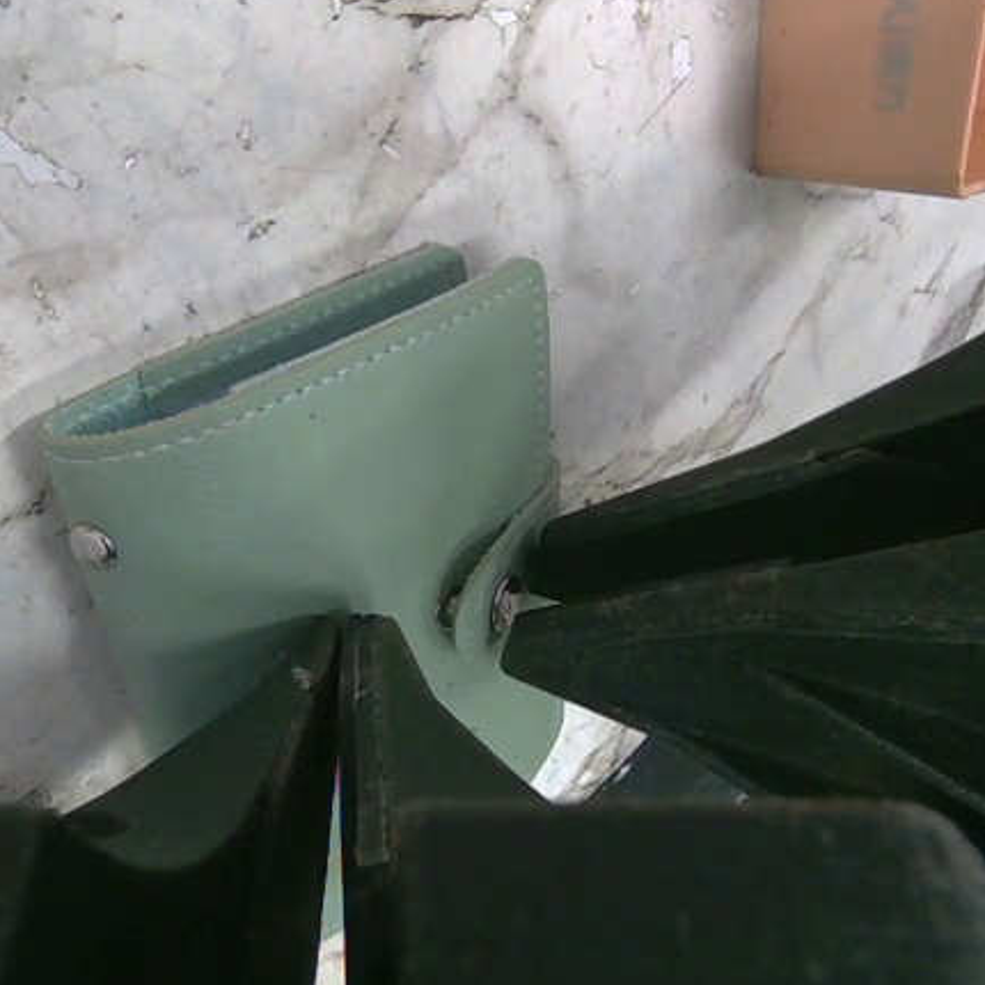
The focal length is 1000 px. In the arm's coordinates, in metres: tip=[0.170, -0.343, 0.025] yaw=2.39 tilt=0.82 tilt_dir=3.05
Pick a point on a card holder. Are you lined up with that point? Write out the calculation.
Card holder: pixel (305, 466)
Going straight down, the gripper lands at: (276, 593)
Error right in the picture ≈ -0.007 m (measured in the arm's xy plane; from this camera angle, the point appears right of the landing spot)
Error up in the picture ≈ 0.030 m
Picture right, in the arm's axes = (cos(yaw), sin(yaw)) = (cos(2.39), sin(2.39)) = (-0.731, 0.683)
Picture up, in the arm's axes = (-sin(yaw), cos(yaw)) = (-0.683, -0.731)
Move = error right × picture right + error up × picture up = -0.007 × (-0.731, 0.683) + 0.030 × (-0.683, -0.731) = (-0.015, -0.027) m
New position = tip + move = (0.170, -0.343) + (-0.015, -0.027) = (0.155, -0.370) m
Length of the move = √((-0.015)² + (-0.027)²) = 0.031 m
Lined up (within 0.02 m)? 0.031 ≥ 0.02, so no
